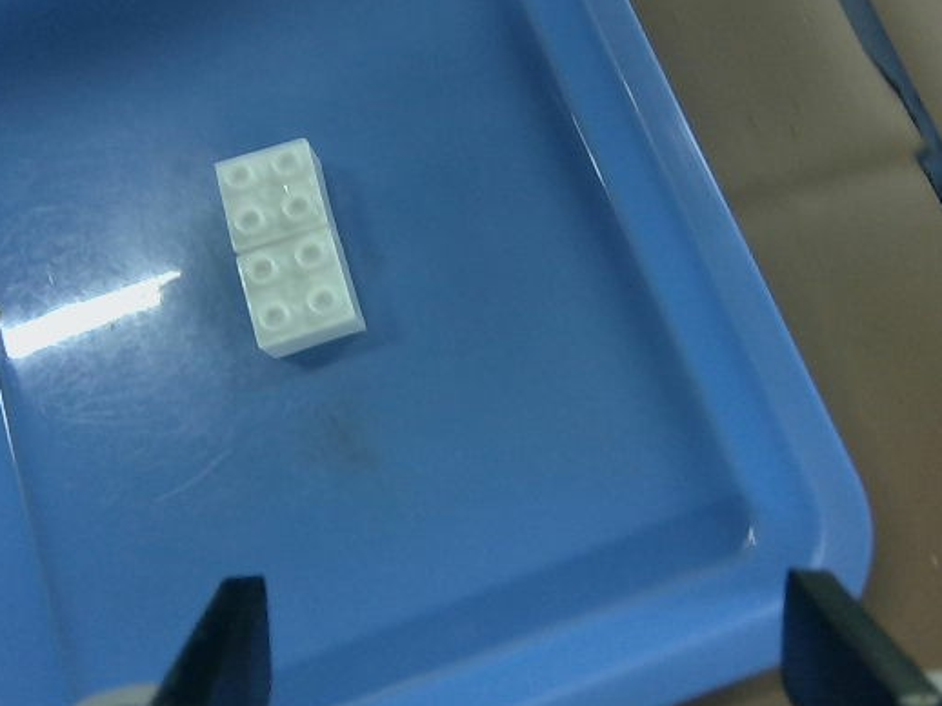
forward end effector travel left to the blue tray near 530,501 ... 102 mm.
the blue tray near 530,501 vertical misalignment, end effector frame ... Down: 20 mm.
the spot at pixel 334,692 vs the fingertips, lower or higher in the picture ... Lower.
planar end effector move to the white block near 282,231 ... Left: 68 mm; up: 63 mm.
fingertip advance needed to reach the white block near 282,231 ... 118 mm.
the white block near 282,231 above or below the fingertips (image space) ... Above.
